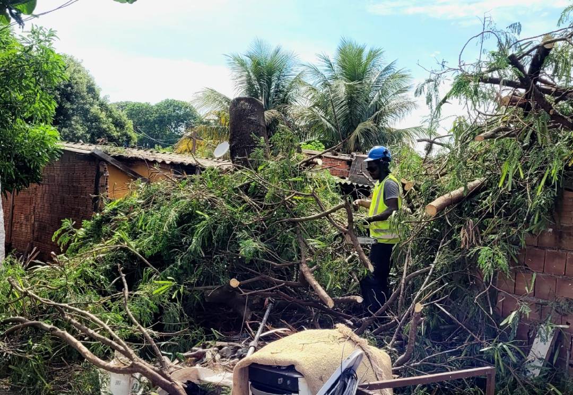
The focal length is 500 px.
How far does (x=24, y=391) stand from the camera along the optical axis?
3.98 m

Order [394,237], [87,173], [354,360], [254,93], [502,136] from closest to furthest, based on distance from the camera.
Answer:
[354,360] → [502,136] → [394,237] → [87,173] → [254,93]

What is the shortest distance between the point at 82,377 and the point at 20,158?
534cm

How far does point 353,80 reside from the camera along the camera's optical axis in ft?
70.1

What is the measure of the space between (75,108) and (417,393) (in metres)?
19.7

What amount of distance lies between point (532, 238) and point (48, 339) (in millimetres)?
4057

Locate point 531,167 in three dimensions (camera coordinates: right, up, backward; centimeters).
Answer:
(195, 24, -397)

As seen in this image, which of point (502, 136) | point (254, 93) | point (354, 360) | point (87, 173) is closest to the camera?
point (354, 360)

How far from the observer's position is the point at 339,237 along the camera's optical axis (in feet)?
16.4

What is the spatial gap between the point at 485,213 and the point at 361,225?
1.20m

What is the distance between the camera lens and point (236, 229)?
4734 mm

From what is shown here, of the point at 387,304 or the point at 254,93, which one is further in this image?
the point at 254,93

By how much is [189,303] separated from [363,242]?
5.76 feet

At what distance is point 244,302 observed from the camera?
471cm

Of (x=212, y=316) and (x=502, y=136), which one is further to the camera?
(x=212, y=316)

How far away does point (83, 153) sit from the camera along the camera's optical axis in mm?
9719

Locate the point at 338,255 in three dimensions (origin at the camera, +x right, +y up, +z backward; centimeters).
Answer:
(51, -57, -487)

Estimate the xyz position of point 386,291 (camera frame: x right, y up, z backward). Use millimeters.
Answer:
(974, -912, -4848)

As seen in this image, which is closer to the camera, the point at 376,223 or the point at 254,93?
the point at 376,223

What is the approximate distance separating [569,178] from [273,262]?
100 inches

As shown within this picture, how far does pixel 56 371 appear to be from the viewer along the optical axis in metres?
4.07

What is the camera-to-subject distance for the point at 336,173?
9.74 meters

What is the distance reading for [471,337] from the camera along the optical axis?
4090 millimetres
